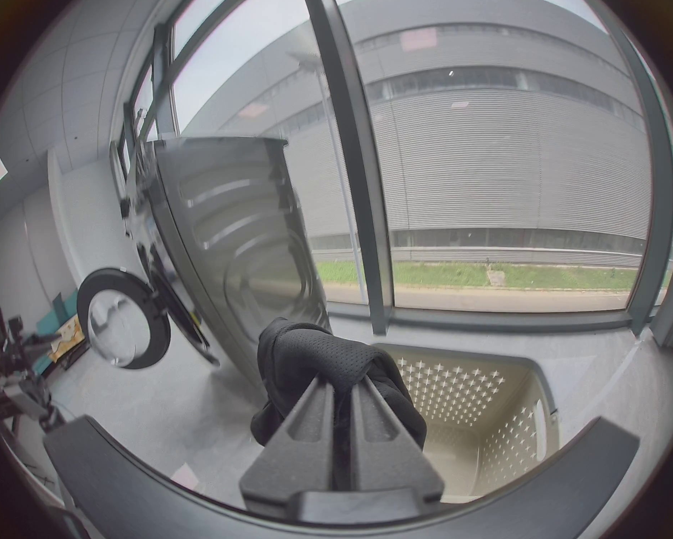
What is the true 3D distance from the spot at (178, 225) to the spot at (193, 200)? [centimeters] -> roughly 5.8 cm
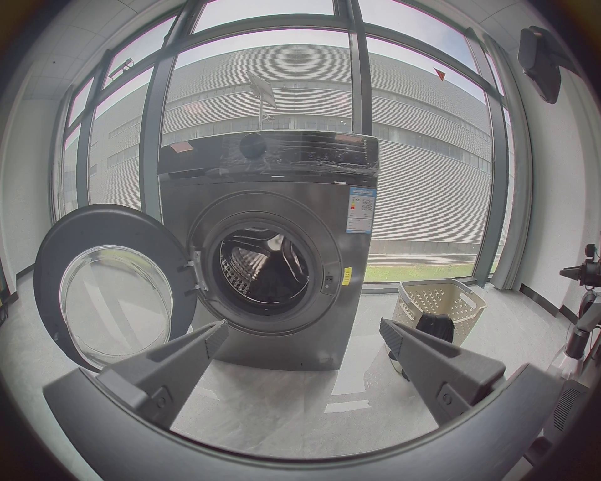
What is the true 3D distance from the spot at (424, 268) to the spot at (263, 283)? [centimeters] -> roughly 132.1 cm
